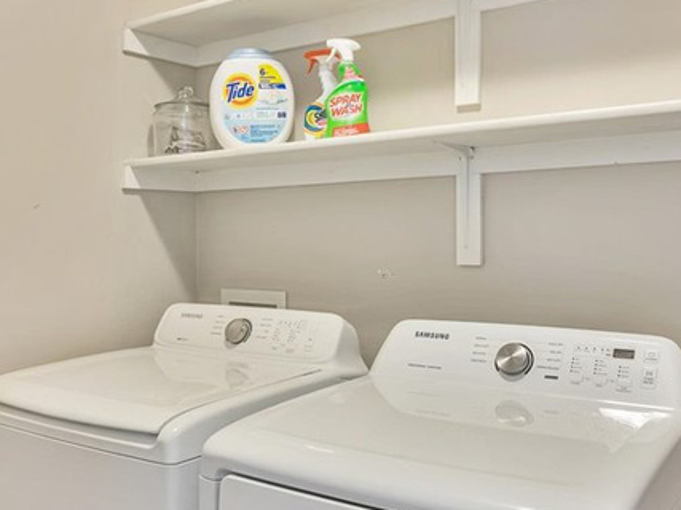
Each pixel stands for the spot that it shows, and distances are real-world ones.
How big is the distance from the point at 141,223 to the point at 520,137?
3.61 feet

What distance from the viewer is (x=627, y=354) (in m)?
1.40

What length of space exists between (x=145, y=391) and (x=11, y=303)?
56cm

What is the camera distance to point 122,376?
157 centimetres

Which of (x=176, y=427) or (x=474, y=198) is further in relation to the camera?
(x=474, y=198)

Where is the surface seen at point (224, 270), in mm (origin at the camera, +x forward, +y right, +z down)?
(2230, -360, 47)

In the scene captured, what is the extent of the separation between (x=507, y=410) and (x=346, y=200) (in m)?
0.83

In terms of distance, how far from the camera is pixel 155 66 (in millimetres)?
2160

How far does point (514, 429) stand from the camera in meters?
1.20

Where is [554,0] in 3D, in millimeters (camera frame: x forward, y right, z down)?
(1686, 481, -577)

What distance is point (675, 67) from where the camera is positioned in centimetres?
154

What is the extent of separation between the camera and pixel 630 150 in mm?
1564

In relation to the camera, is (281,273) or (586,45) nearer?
(586,45)

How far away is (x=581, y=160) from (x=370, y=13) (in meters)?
0.70

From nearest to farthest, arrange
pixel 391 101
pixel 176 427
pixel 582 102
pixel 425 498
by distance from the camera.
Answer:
1. pixel 425 498
2. pixel 176 427
3. pixel 582 102
4. pixel 391 101

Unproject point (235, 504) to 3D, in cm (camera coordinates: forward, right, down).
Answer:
(113, -17, 39)

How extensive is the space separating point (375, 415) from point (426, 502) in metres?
0.35

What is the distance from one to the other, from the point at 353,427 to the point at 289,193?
1.02 metres

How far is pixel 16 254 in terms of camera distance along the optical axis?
1.77 meters

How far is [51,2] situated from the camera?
186 cm

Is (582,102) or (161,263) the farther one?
(161,263)

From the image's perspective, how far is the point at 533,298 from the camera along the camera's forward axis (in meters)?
1.70

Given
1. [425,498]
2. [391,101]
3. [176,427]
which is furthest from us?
[391,101]
